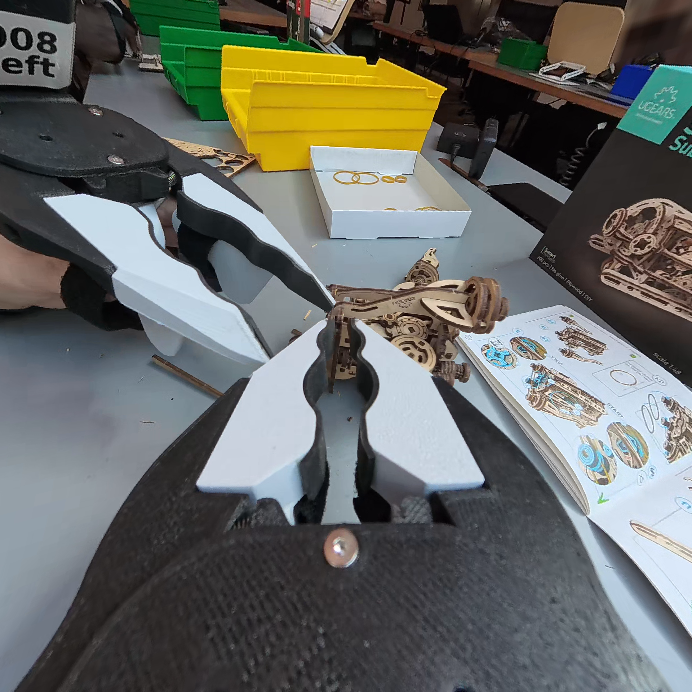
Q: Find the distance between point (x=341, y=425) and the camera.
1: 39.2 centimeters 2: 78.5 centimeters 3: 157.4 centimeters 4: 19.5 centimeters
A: 4
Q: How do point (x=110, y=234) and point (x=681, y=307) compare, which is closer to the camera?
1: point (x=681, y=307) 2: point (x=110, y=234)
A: 2
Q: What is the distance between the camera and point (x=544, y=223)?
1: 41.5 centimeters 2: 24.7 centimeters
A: 1
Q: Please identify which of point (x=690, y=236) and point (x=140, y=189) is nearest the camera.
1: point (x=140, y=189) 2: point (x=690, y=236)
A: 1
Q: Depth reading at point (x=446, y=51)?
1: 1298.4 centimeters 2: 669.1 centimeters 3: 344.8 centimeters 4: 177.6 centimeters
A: 4
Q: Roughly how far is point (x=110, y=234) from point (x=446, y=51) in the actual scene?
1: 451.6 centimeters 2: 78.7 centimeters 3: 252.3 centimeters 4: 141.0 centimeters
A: 3
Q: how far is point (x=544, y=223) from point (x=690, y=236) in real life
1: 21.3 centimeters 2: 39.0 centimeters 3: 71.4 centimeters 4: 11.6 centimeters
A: 1
